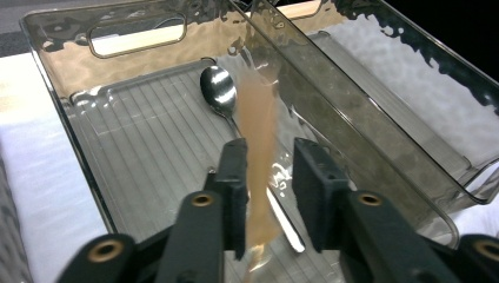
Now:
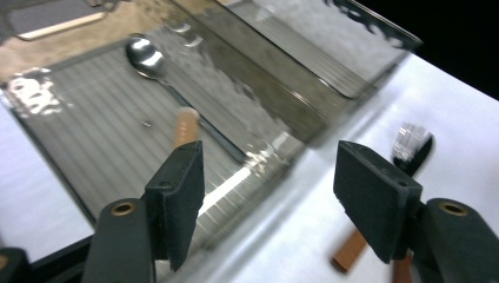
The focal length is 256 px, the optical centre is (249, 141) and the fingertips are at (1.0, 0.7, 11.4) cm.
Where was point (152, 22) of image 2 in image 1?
[229, 49]
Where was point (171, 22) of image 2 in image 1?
[251, 53]
